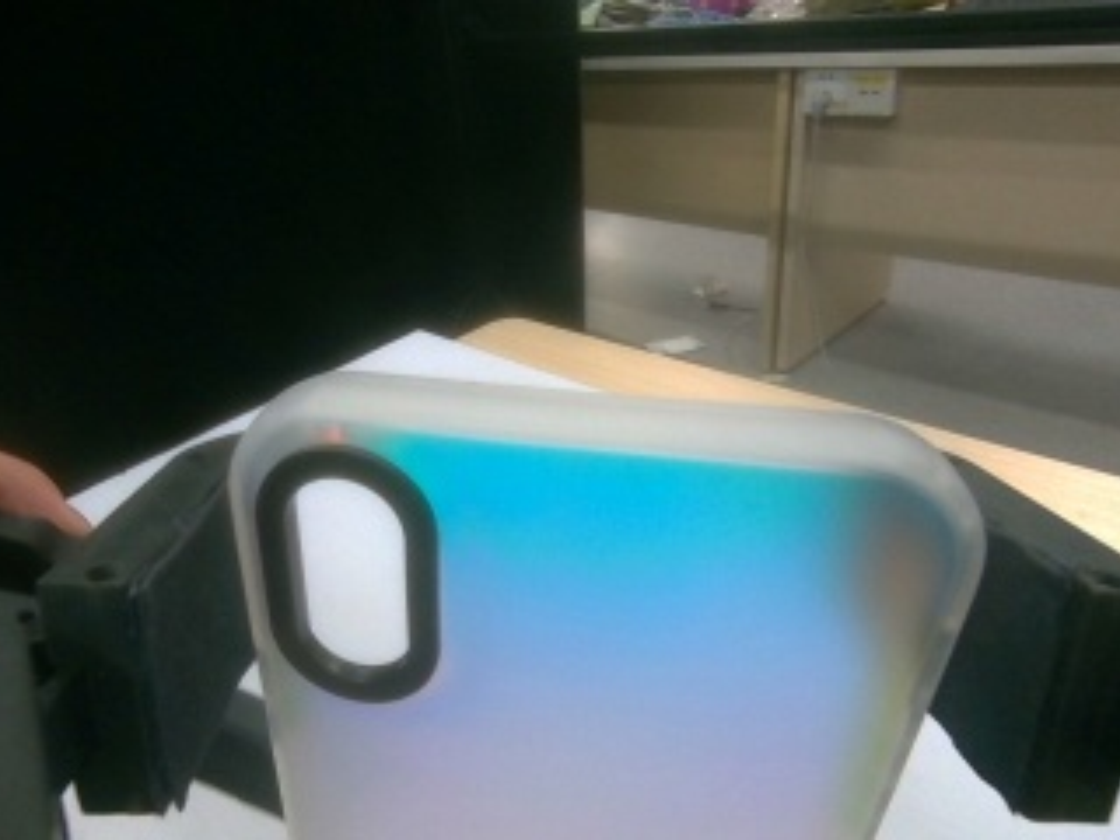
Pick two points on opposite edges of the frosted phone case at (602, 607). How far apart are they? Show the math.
True size ≈ 6.8 cm
Edge pixels: (250, 607), (964, 607)
Apparent size = 964 - 250 = 714 px
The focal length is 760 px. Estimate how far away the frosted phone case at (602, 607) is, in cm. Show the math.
Depth = focal length × true size / apparent size = 760 × 6.8 / 714 = 7.2 cm
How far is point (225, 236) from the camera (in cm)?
114.7
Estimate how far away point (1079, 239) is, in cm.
129.0
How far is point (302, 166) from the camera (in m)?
1.258
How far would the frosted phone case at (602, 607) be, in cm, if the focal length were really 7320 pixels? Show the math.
Depth = focal length × true size / apparent size = 7320 × 6.8 / 714 = 69.7 cm
